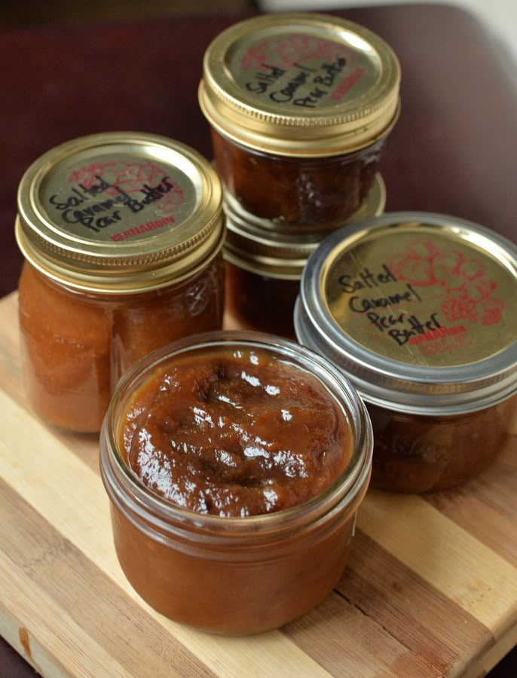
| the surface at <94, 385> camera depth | 54.4 centimeters |
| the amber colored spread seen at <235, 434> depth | 48.6 centimeters |
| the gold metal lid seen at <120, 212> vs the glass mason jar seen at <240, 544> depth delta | 7.2 centimeters |
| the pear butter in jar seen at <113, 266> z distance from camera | 51.1 centimeters |
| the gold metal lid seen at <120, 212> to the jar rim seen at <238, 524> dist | 13.2 centimeters |
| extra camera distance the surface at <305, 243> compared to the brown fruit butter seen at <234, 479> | 10.1 centimeters |
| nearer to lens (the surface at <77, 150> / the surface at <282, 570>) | the surface at <282, 570> |
